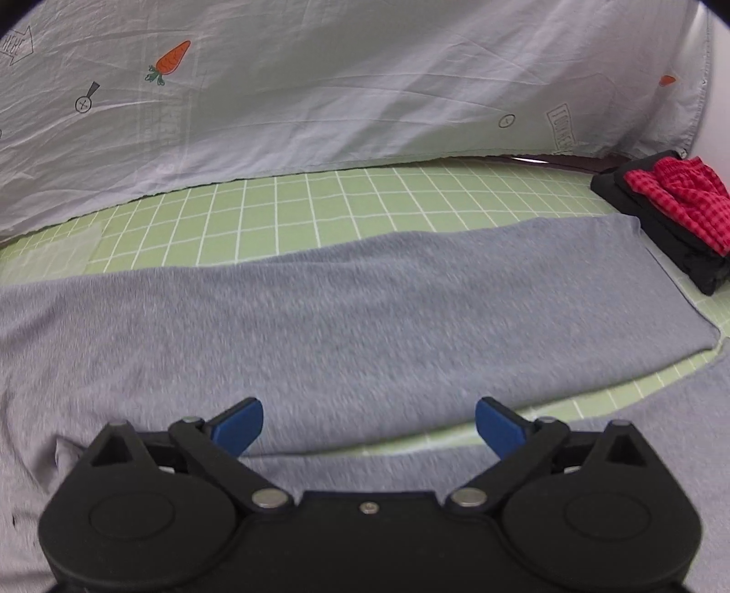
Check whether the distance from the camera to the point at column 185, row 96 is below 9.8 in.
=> no
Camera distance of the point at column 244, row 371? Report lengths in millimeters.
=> 208 mm
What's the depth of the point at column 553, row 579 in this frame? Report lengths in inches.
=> 1.3 in
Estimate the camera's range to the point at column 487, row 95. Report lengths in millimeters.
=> 351 mm
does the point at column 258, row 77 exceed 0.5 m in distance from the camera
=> no
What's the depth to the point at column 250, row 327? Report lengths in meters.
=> 0.228 m
